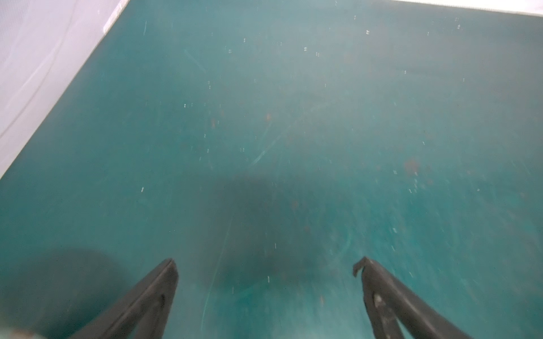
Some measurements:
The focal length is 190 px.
[request] the depth at the surface at (318, 266)? No need to be exact. Answer in a sentence.
[reply] The surface at (318, 266) appears at a camera distance of 0.16m.
[request] Depth of the surface at (457, 237) from the viewer? No need to be exact. Answer in a sentence.
[reply] In camera coordinates, the surface at (457, 237) has a depth of 0.17m.
[request] Range to the surface at (175, 64)? No need to be exact. Answer in a sentence.
[reply] The surface at (175, 64) has a depth from the camera of 0.25m.
[request] Pick the nearer of the surface at (157, 107) and the surface at (98, 185). Answer in a sentence.
[reply] Between the surface at (157, 107) and the surface at (98, 185), the one that comes first in depth is the surface at (98, 185).
